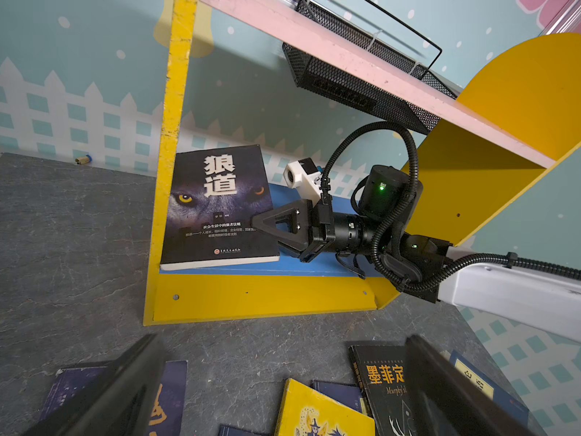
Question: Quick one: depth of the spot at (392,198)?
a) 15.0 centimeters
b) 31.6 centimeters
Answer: b

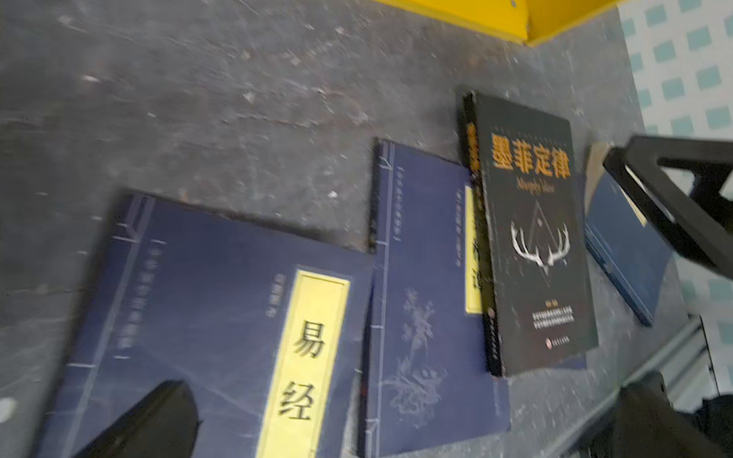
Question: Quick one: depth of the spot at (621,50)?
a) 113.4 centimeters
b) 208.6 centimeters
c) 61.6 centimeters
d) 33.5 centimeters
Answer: c

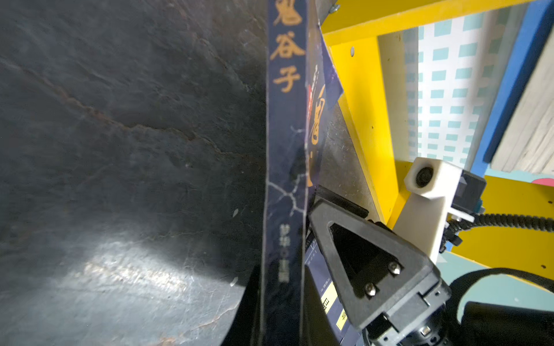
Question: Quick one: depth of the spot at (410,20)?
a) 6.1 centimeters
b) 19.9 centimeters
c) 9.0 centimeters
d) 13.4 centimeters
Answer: d

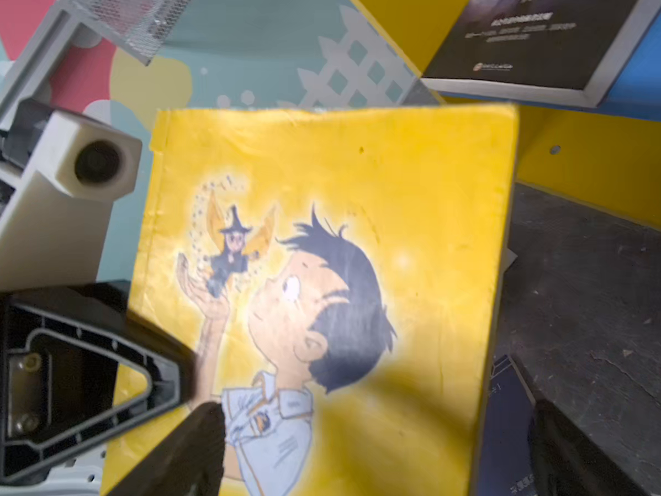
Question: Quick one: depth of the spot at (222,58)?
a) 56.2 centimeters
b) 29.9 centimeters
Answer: a

